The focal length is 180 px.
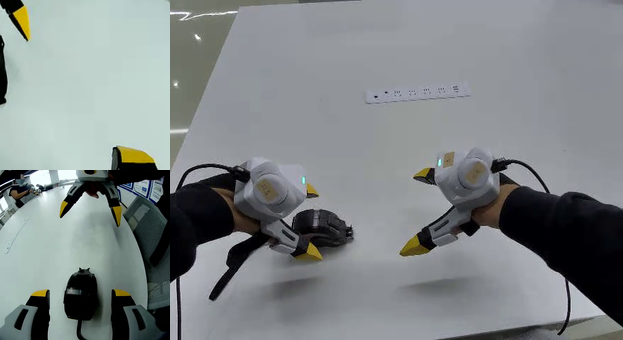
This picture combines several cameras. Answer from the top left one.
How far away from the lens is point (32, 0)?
0.45 meters

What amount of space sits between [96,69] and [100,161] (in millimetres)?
158

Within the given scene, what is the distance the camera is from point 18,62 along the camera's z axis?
0.28 metres

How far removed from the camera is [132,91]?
0.30m

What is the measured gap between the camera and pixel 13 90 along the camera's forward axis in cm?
23.8

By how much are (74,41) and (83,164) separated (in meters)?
0.23

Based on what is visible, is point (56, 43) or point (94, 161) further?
point (56, 43)

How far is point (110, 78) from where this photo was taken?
0.997 ft

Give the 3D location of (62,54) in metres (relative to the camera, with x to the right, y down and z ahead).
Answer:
(-0.039, -0.054, 0.316)

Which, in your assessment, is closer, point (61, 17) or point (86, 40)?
point (86, 40)

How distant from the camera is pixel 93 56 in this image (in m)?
0.33

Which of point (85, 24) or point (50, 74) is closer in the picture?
point (50, 74)

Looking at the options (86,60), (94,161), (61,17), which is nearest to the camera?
(94,161)

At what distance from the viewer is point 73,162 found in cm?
19.5

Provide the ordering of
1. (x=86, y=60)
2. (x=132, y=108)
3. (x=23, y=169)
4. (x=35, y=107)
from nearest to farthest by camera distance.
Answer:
(x=23, y=169) < (x=35, y=107) < (x=132, y=108) < (x=86, y=60)

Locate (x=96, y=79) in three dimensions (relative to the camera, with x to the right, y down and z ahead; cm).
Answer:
(1.8, -0.9, 29.5)

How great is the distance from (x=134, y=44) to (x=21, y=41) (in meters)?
0.25

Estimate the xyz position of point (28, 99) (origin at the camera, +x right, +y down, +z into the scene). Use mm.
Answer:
(-76, 20, 235)

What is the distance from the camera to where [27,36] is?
0.22 meters

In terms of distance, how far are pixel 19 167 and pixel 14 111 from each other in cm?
7.7

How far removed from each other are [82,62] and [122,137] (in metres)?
0.14

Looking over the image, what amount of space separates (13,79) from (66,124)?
4.16 inches

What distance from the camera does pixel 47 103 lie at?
0.24 m
